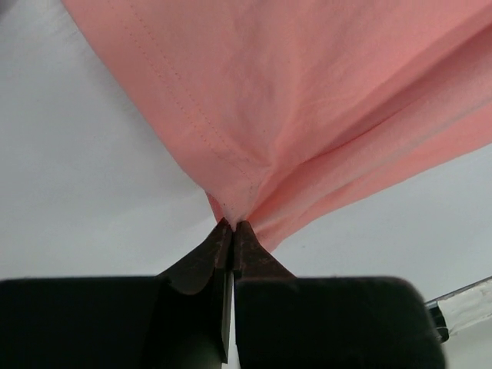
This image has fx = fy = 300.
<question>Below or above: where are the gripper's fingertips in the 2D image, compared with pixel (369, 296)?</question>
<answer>above</answer>
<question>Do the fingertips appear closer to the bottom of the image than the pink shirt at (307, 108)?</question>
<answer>yes</answer>
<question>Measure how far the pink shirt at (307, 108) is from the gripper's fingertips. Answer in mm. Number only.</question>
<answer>69</answer>
